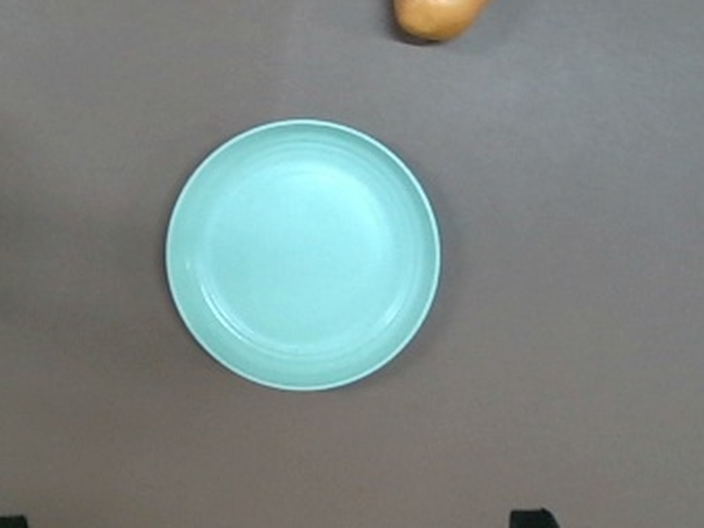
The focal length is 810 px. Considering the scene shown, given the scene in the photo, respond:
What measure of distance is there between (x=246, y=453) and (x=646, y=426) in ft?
1.015

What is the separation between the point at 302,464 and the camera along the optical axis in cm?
63.2

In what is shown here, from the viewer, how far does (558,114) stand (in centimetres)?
59.5

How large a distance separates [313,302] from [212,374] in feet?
0.317

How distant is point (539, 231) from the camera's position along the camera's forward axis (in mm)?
608

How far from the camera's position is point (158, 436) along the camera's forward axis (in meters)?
0.627

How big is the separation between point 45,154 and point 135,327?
147mm

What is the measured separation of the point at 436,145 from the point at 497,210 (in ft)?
0.218

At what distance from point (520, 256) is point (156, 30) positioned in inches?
12.53

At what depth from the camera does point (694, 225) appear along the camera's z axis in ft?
1.998

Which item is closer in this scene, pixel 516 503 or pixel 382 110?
pixel 382 110

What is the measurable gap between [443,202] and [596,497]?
261 millimetres

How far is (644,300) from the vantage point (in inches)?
24.29

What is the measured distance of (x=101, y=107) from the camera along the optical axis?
58.9 centimetres

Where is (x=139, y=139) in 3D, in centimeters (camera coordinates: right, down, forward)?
(-15.8, -9.3, 59.3)

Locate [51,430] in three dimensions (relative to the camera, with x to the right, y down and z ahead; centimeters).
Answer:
(-23.4, 12.9, 62.6)

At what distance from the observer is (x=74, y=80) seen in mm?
586

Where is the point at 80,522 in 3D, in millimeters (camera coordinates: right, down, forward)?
(-214, 204, 637)

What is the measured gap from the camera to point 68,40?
581 mm

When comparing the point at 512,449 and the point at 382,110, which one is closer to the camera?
the point at 382,110

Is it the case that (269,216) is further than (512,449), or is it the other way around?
(512,449)
